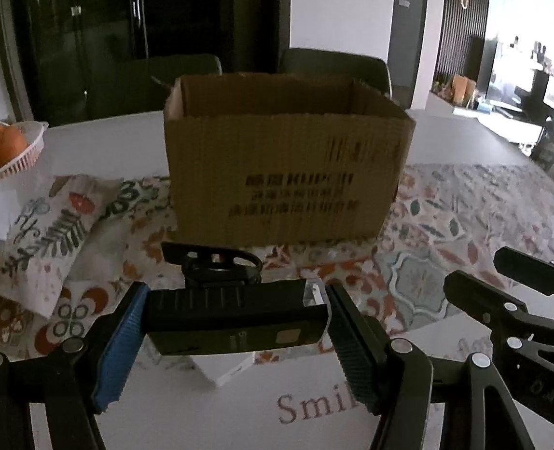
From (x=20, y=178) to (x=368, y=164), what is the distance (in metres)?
0.35

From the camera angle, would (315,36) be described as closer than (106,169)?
No

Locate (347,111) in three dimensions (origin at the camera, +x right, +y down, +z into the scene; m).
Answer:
(0.100, -0.153, 0.379)

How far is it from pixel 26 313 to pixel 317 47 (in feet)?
5.13

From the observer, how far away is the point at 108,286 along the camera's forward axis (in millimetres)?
264

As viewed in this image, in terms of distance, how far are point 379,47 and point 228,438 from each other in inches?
69.43

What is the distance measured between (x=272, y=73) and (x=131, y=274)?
1.46 metres

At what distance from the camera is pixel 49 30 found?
95.7 cm

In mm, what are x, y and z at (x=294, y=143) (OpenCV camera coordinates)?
(16, -67, 242)

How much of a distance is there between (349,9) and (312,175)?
4.763 ft

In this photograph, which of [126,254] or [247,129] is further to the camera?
[126,254]

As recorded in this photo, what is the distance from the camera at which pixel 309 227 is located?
316 millimetres

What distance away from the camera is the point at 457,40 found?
2064 mm

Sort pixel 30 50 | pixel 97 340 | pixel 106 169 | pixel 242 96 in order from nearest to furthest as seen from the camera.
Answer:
1. pixel 97 340
2. pixel 242 96
3. pixel 106 169
4. pixel 30 50

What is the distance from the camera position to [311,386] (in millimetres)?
215

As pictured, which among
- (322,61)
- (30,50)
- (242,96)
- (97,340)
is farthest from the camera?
(30,50)

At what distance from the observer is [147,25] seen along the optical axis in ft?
3.79

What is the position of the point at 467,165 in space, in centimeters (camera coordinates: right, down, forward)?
(41.2, -11.9, 53.2)

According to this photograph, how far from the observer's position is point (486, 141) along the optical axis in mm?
664

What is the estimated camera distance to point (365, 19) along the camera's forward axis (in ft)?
4.10

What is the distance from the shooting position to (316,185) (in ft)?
0.91

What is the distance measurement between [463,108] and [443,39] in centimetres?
67.7

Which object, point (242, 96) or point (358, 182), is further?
point (242, 96)
